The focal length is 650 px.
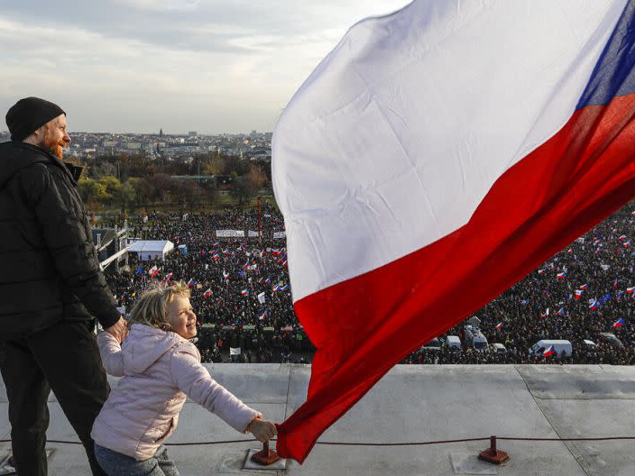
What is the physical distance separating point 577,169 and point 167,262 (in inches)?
916

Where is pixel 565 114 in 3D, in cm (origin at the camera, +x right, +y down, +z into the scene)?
(82, -41, 213)

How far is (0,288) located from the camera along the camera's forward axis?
87.9 inches

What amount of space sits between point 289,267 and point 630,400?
95.9 inches

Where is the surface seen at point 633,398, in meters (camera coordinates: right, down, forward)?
(1.79, 0.91, 3.66)

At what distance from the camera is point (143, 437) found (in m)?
2.12

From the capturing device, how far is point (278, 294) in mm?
18863

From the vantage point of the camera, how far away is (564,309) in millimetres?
17216

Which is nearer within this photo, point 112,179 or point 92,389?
point 92,389

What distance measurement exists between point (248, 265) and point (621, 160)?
21.5 m

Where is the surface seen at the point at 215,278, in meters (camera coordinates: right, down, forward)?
(-3.46, 1.36, 21.82)

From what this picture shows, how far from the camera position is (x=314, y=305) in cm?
223

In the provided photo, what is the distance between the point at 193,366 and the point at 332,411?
1.63ft

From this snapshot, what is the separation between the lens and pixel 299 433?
2219 millimetres

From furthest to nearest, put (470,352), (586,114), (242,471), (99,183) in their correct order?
1. (99,183)
2. (470,352)
3. (242,471)
4. (586,114)

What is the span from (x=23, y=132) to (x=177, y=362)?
104 centimetres

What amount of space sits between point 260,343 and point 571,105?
42.1 feet

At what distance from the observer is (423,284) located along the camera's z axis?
2.17m

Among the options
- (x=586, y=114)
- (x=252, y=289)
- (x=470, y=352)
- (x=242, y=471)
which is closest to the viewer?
(x=586, y=114)

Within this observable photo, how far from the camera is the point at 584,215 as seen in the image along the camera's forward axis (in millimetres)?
2076

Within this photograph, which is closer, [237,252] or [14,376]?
[14,376]

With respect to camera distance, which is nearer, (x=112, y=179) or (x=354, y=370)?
(x=354, y=370)

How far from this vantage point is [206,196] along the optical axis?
57153mm
